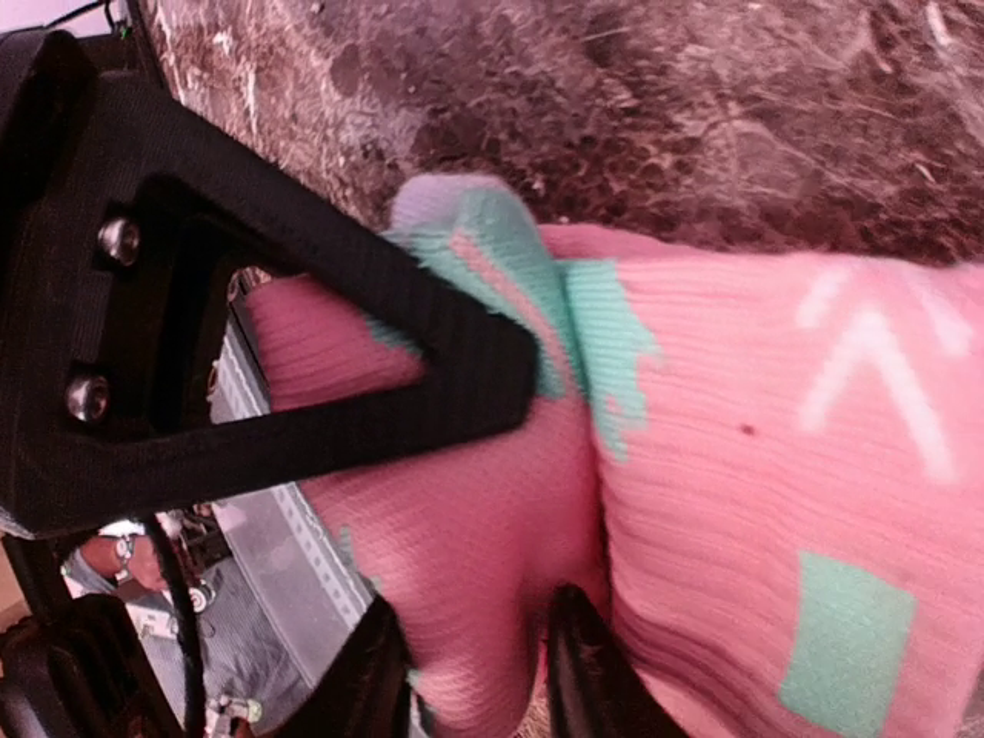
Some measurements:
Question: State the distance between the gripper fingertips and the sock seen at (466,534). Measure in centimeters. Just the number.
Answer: 3.0

